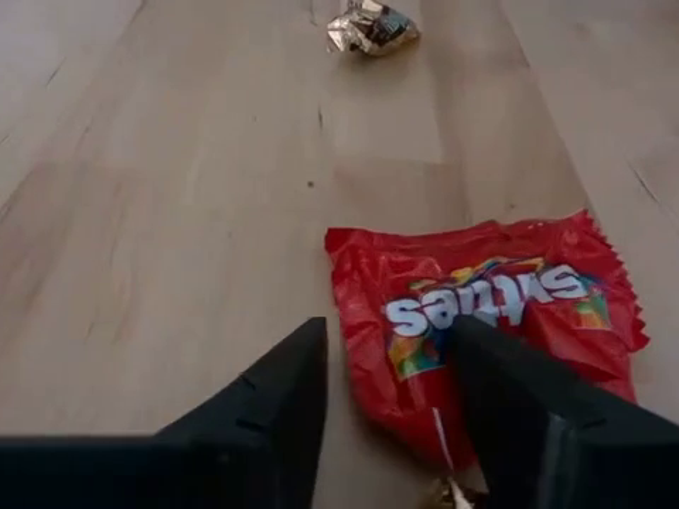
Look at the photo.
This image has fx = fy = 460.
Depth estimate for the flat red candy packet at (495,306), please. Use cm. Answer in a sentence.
I'd say 10.0 centimeters.
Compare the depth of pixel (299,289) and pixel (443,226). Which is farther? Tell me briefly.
Pixel (443,226), I'd say.
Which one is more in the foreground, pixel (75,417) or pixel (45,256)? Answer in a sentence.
Pixel (75,417) is in front.
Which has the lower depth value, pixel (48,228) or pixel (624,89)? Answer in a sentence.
I'd say pixel (48,228).
